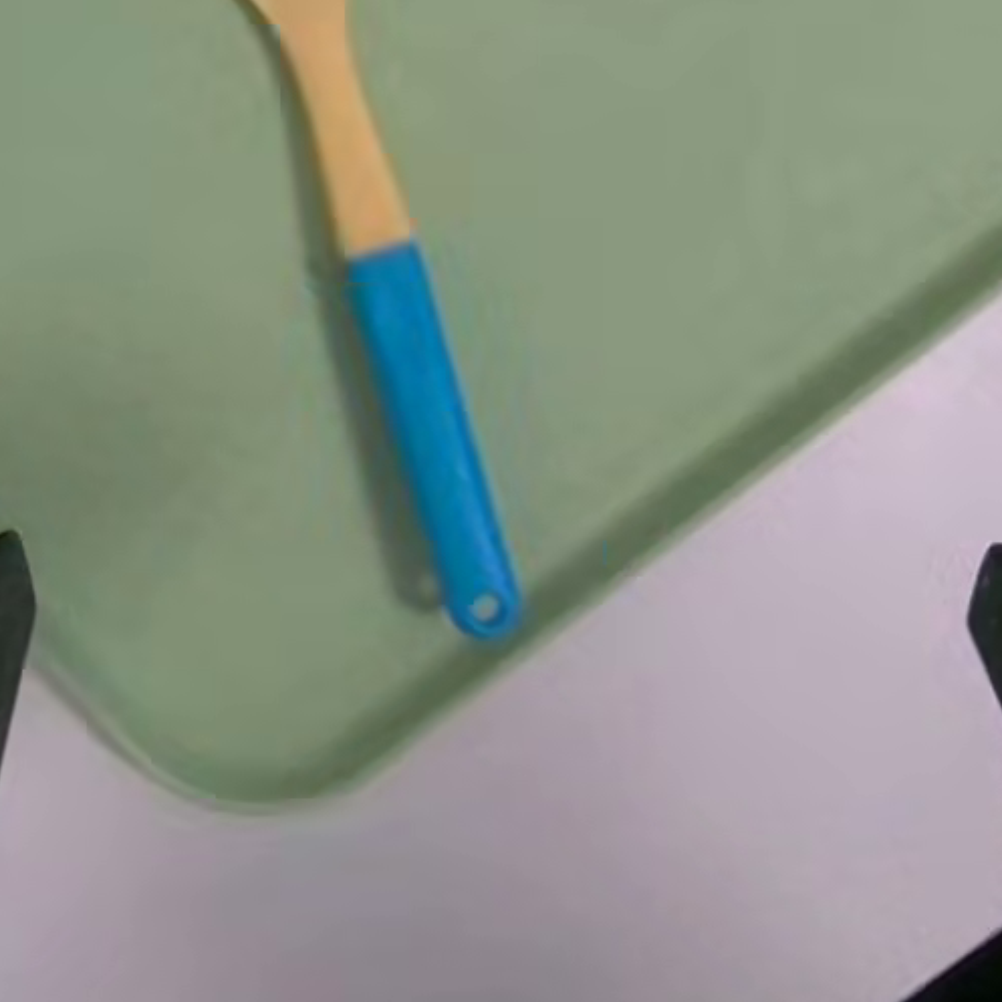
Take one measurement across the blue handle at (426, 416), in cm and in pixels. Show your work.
True size ~ 7.6 cm
Edges: (377, 250), (492, 638)
Size in pixels = sqrt((492 - 377)**2 + (638 - 250)**2) = 405 px
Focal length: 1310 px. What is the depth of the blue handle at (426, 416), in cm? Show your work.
Depth = focal length * true size / size in pixels = 1310 * 7.6 / 405 = 24.6 cm
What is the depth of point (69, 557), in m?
0.257
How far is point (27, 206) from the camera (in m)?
0.237
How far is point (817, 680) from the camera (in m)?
0.289
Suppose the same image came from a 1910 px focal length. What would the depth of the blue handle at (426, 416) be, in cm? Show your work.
Depth = focal length * true size / size in pixels = 1910 * 7.6 / 405 = 35.8 cm
